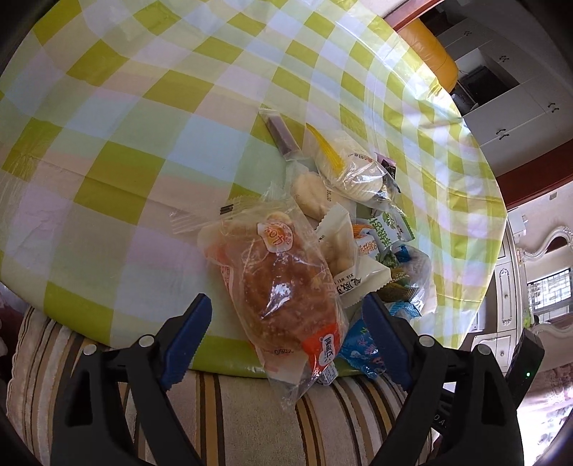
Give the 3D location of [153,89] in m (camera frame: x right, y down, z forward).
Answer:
(-0.126, -0.141, 0.144)

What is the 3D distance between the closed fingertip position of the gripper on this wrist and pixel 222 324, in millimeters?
48

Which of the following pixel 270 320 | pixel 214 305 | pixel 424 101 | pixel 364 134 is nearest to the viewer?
pixel 270 320

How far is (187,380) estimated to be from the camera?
0.352 feet

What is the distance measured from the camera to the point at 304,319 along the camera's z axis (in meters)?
0.109

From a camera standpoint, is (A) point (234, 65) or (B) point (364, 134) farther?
(B) point (364, 134)

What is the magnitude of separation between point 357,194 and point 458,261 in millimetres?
385

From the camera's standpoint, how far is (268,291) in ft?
0.360

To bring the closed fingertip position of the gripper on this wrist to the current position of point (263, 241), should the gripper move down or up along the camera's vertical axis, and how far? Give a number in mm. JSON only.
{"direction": "up", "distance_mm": 33}

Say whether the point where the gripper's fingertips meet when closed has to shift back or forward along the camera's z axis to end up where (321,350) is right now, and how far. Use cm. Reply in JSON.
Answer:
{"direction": "back", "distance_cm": 2.7}

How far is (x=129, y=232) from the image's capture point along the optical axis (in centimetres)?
11.6

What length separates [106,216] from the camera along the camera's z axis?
0.109 meters

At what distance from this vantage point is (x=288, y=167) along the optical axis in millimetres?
193

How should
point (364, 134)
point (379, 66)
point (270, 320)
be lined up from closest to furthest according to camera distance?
point (270, 320), point (364, 134), point (379, 66)

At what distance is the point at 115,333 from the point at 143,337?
59mm

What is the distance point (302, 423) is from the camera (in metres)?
0.112

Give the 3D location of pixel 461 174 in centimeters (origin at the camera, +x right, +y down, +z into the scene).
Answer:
(44.5, -16.4, 41.4)

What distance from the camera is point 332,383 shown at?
163 mm

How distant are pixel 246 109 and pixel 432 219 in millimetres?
377

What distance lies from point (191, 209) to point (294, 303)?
0.095m

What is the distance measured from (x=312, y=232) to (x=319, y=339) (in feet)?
0.201

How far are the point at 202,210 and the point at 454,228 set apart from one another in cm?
50.7

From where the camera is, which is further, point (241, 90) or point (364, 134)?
point (364, 134)

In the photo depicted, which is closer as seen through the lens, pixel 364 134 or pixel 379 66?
pixel 364 134

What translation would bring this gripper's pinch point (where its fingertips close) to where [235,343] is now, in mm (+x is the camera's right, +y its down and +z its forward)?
(-35, 36, 4)

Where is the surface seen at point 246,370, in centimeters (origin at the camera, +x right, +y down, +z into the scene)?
(-2.8, 9.2, 13.3)

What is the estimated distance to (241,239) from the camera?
0.376 feet
